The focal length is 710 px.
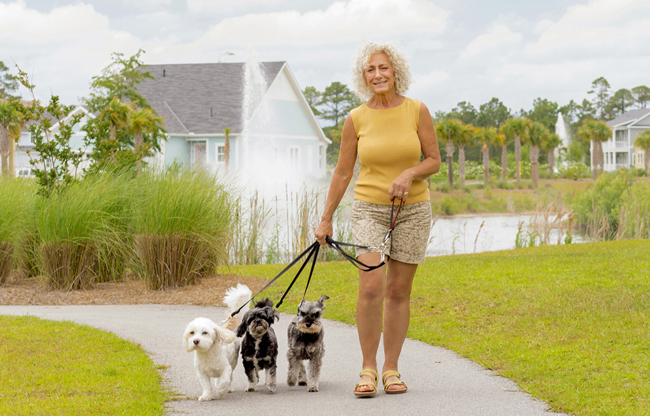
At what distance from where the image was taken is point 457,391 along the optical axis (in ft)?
17.1

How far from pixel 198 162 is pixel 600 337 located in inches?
288

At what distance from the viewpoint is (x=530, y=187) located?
54.0 metres

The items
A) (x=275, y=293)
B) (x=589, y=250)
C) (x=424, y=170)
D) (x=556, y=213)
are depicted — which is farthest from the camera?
(x=556, y=213)

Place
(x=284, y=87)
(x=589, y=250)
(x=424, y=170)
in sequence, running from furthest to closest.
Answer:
(x=284, y=87), (x=589, y=250), (x=424, y=170)

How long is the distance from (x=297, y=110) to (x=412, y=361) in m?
32.1

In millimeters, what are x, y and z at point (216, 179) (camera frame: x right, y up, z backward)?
(-1741, 454, -11406)

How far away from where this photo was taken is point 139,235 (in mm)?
10227

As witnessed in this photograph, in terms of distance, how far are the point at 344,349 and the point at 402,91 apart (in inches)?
112

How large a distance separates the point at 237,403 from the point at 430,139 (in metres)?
2.27

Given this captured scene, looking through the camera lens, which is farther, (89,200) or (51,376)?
(89,200)

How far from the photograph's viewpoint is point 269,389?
5152mm

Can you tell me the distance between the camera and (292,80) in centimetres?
3628

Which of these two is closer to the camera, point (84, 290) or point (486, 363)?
point (486, 363)

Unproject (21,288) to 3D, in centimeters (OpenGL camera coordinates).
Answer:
(-456, -121, -1066)

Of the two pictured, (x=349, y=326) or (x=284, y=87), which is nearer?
(x=349, y=326)

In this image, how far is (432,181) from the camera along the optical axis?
59531mm

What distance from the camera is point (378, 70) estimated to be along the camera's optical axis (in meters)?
4.86

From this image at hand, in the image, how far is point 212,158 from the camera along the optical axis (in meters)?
34.6

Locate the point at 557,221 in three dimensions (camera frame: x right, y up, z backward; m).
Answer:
(5.87, -0.33, -17.94)

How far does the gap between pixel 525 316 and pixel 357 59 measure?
4.19m

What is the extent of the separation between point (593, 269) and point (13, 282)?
30.2ft

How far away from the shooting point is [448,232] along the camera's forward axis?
86.0 ft
